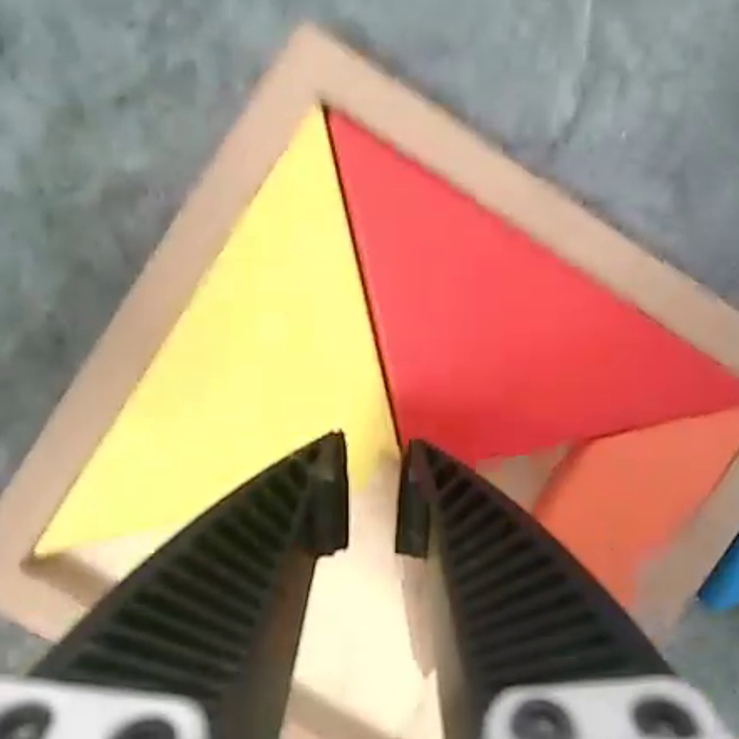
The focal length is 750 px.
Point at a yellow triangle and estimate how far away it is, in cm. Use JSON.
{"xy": [267, 364], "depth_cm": 13.7}
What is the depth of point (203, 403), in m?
0.137
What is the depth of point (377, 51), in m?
0.143
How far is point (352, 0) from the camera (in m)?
0.142
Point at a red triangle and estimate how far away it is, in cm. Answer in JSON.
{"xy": [513, 356], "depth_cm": 13.8}
